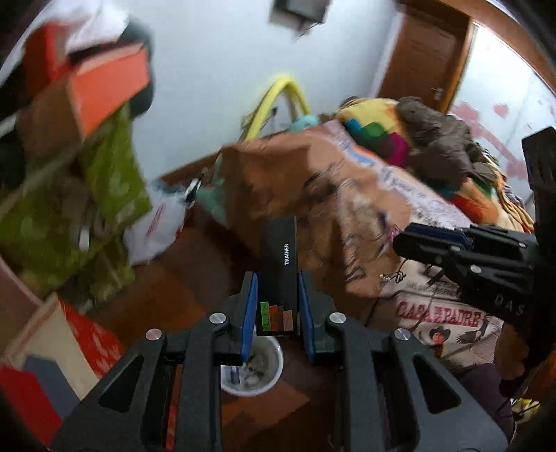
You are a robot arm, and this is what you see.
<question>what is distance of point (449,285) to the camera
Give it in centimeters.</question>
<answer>Looks like 33.9 centimeters.</answer>
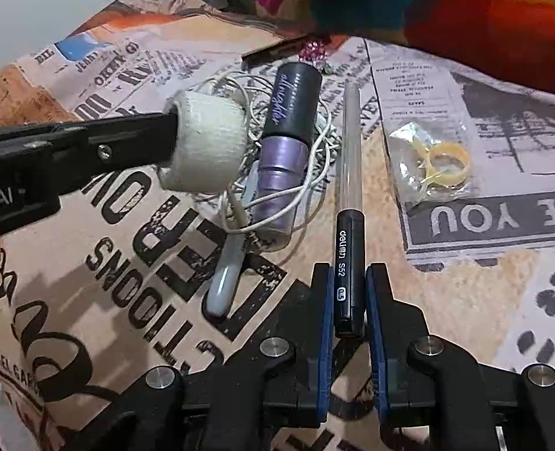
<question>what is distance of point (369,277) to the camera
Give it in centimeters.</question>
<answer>Looks like 11.1 centimeters.</answer>
